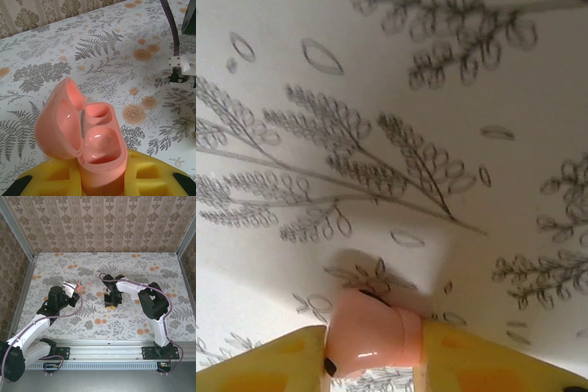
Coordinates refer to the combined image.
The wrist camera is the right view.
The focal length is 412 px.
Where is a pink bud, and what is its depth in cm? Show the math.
Position in the image: (373, 331)
Edge pixels: (326, 333), (421, 333)
Size in pixels = 421 − 326 = 95 px
Real size ≈ 2.0 cm
Depth = focal length × real size ÷ size in pixels = 412 × 2.0 ÷ 95 = 8.7 cm
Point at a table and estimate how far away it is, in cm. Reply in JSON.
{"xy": [342, 93], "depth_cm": 6.6}
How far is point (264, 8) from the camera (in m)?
0.061
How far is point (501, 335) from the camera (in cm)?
8.8
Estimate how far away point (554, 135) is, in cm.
6.1
